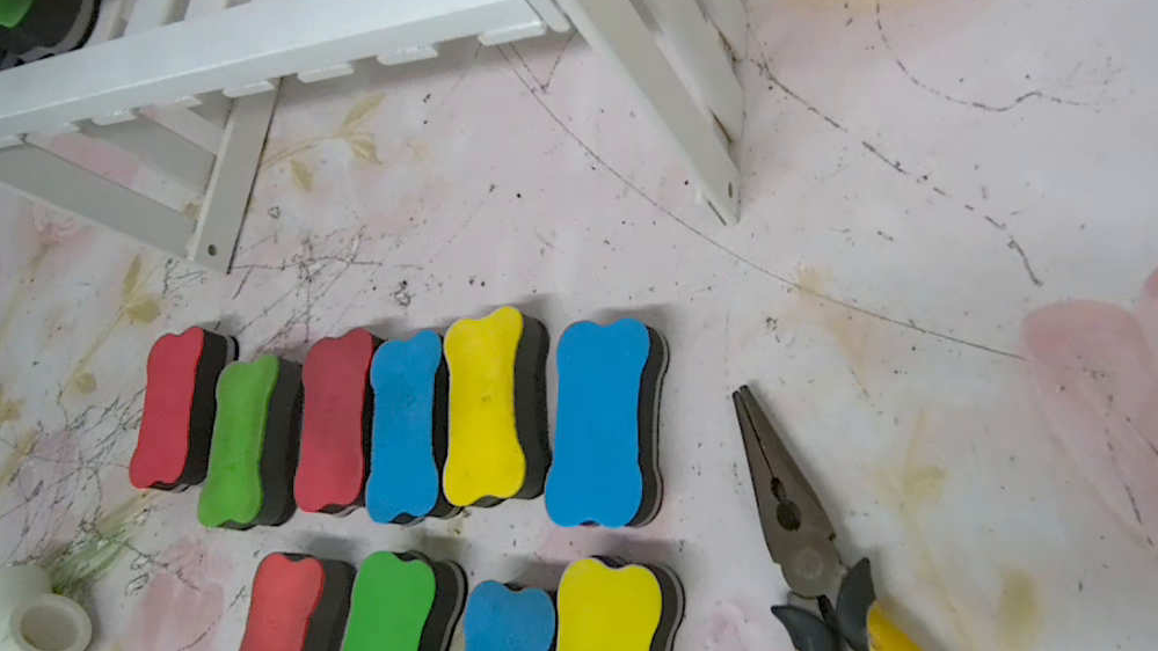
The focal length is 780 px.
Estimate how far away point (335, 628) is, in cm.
30.5
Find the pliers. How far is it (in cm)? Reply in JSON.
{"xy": [851, 621], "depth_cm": 23.4}
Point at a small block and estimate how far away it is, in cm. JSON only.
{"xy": [187, 360], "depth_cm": 37.9}
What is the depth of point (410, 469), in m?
0.309
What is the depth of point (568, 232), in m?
0.339
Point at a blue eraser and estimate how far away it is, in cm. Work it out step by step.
Position in the image: (604, 485)
Edges: (556, 420), (655, 424)
Size in the image = √((655 − 556)² + (424 − 420)²) = 99 px
True size ≈ 3.7 cm
Distance = focal length × true size / size in the image = 780 × 3.7 / 99 = 29.2 cm
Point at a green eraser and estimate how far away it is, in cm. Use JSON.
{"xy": [410, 592], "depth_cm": 29.1}
